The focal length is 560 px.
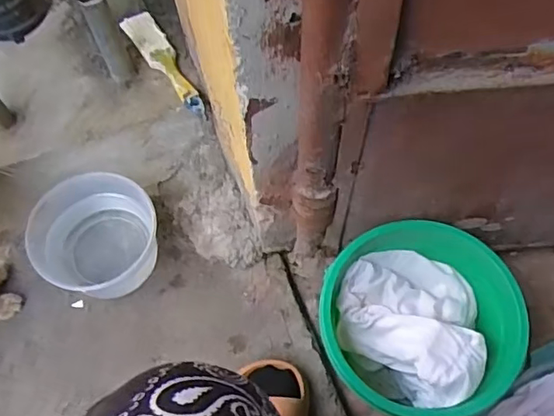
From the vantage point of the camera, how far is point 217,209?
2.296 ft

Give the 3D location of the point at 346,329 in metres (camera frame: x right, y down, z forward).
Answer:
(0.072, 0.126, 0.586)

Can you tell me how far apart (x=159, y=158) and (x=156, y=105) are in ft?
0.267

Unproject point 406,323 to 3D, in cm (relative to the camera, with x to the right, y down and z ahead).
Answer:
(13.1, 11.6, 56.8)

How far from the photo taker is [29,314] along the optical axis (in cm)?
68.0

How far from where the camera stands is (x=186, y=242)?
28.70 inches

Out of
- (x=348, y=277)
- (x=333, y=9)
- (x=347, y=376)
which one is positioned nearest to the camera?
(x=333, y=9)

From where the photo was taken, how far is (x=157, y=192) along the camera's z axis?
29.15 inches

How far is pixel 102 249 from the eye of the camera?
70.5 cm

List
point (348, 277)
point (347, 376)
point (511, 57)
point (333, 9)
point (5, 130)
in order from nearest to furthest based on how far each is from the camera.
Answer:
point (333, 9) → point (511, 57) → point (347, 376) → point (348, 277) → point (5, 130)

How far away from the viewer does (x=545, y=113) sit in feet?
1.473

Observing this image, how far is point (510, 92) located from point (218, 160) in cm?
38.4

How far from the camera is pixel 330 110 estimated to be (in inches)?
16.24

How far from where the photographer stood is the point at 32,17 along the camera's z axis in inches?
21.61

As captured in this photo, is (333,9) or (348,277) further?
(348,277)

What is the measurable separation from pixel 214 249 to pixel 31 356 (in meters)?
0.242

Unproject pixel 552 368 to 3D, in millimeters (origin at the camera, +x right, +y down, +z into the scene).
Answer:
(292, 169, 593)

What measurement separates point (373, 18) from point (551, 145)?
0.248 meters

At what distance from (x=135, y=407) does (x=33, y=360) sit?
1.569 ft

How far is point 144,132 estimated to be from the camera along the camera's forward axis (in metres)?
0.691

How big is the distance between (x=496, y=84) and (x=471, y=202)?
0.196 meters

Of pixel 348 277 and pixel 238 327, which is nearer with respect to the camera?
pixel 348 277
